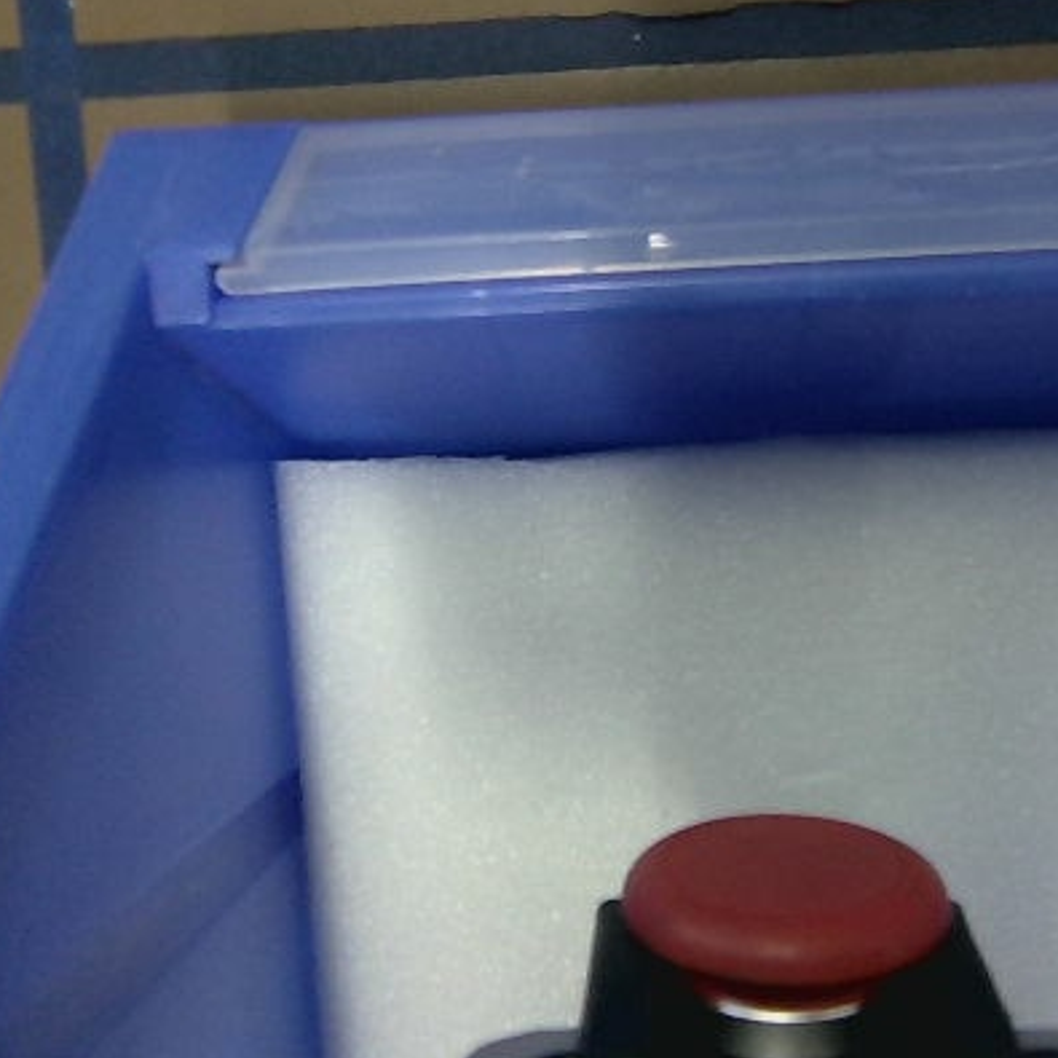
**Question:** In the camera's frame, what displacement brings the red-capped button at <775, 909> to where the blue bin at <79, 949> is? Give left/right, up/down and forward/back.
a) right by 7.9 centimeters, down by 0.7 centimeters, forward by 0.9 centimeters
b) left by 7.9 centimeters, down by 0.7 centimeters, forward by 0.9 centimeters
**Answer:** b)

**Question:** Is the red-capped button less than 7 centimeters in width?
a) Yes
b) No
**Answer:** a)

